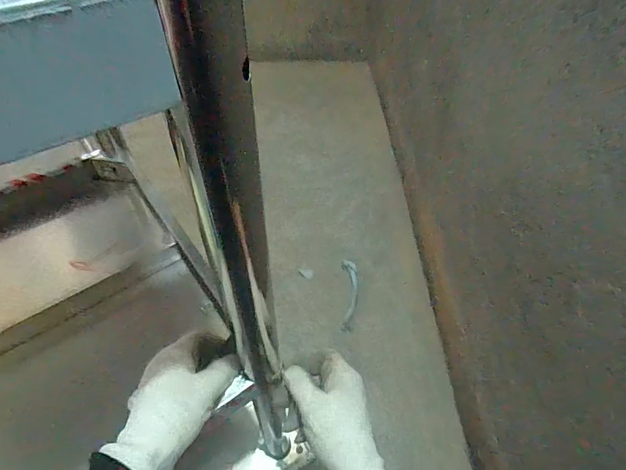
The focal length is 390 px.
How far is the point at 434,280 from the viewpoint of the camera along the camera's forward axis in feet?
2.774

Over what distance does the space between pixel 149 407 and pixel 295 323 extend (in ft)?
1.743

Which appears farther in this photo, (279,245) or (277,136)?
(277,136)

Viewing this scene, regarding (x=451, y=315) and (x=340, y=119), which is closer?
(x=451, y=315)

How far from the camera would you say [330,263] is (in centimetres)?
91.2

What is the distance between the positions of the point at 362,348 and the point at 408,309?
0.446ft

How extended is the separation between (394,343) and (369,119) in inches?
30.01

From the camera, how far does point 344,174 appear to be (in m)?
1.103

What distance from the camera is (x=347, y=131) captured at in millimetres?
1244

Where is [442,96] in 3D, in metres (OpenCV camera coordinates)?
(0.264, -0.281, 0.799)

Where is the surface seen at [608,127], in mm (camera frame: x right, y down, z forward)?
(283, -103, 376)

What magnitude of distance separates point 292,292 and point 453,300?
328 millimetres

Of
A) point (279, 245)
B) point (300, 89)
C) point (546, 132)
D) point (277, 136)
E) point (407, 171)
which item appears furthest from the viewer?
point (300, 89)

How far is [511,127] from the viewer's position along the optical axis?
1.771 ft

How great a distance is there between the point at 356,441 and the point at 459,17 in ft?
2.393

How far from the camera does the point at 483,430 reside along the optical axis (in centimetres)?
63.0

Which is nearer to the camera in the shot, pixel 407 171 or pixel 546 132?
pixel 546 132

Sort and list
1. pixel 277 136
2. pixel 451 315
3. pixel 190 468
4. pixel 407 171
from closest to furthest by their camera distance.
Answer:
pixel 190 468 → pixel 451 315 → pixel 407 171 → pixel 277 136

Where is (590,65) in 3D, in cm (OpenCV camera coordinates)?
(28.3, -17.3, 40.0)

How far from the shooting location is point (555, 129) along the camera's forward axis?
0.454 metres

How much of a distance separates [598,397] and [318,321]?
50.7 centimetres

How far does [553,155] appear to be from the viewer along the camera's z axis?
1.495ft

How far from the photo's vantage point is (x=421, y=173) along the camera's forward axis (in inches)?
36.13
